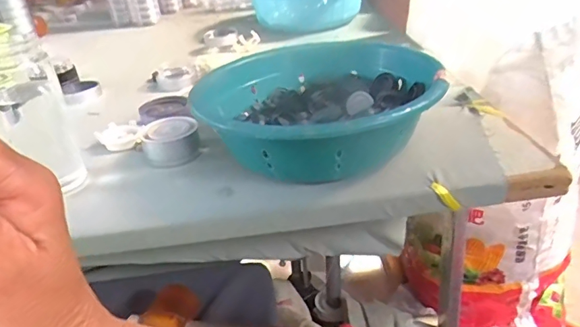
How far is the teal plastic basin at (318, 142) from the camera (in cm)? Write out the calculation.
Opposite edges: (192, 112), (448, 83)
Physical size: about 28.3 cm
Size in the image = sqrt((448 - 192)^2 + (112 - 83)^2) = 258 px
Focal length: about 460 px
Distance = focal length * physical size / size in the image = 460 * 28.3 / 258 = 50.5 cm
